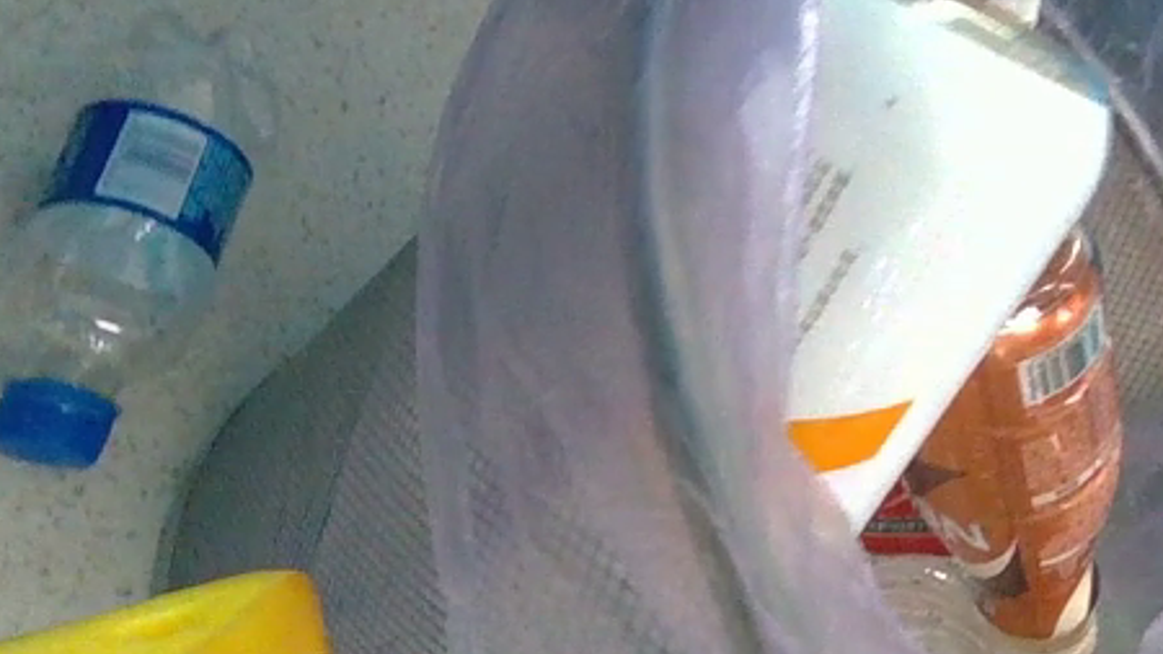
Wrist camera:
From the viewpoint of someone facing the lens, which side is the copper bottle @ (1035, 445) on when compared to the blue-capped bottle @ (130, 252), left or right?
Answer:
left
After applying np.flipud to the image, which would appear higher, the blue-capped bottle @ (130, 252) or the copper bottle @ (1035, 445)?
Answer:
the copper bottle
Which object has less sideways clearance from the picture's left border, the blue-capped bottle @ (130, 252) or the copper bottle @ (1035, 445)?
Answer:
the blue-capped bottle
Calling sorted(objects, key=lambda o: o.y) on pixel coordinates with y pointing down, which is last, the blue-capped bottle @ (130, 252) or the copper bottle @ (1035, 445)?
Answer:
the copper bottle
